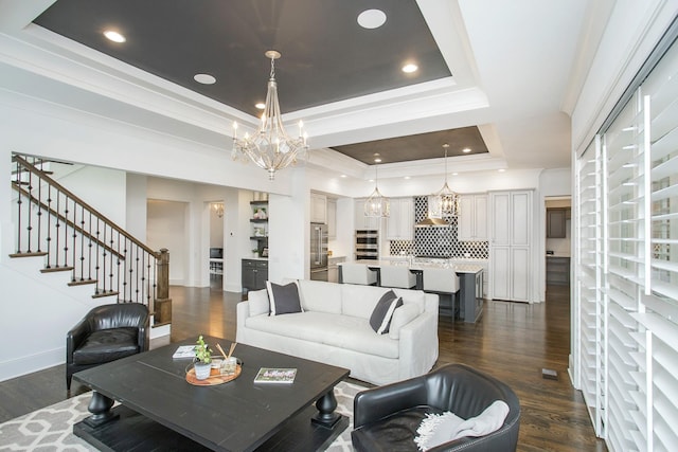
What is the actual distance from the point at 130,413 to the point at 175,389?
0.68 metres

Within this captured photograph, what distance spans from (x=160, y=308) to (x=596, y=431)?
503cm

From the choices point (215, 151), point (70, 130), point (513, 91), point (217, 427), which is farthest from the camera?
point (215, 151)

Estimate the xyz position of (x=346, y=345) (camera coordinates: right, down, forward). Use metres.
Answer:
(0.08, 1.20, 3.46)

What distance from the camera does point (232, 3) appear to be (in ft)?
7.99

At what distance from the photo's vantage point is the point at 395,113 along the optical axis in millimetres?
4133

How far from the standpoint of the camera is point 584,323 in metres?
3.02

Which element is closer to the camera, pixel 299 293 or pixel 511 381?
pixel 511 381

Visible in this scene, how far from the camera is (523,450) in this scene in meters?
2.36

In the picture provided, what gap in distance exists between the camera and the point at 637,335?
1.65 metres

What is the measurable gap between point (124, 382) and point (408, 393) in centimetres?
195

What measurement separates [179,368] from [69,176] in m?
4.25

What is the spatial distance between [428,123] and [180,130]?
315cm

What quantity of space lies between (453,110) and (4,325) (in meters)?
5.19

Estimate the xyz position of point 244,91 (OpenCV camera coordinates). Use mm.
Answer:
(-1086, -1541, 3938)

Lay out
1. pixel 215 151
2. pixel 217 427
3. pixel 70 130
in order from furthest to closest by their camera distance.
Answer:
pixel 215 151 → pixel 70 130 → pixel 217 427

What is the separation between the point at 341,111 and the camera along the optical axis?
14.4 feet

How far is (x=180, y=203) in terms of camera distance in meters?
9.53

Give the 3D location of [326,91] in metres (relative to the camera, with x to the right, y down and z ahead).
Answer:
(-0.14, -1.55, 3.95)

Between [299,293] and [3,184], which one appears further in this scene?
[299,293]

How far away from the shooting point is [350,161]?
7617 mm

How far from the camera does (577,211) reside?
3303 millimetres

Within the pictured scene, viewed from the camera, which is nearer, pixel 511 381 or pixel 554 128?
pixel 511 381
